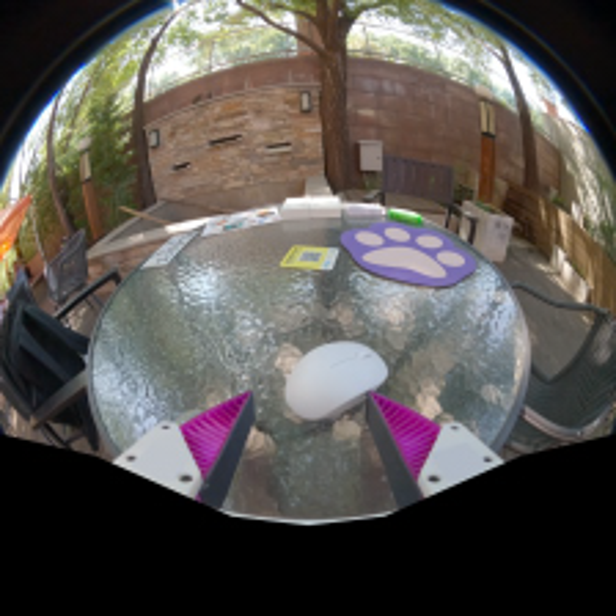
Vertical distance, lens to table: 19.3 cm
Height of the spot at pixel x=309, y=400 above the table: 2.6 cm
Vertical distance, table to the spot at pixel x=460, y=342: 0.0 cm
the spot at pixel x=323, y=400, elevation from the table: 2.8 cm
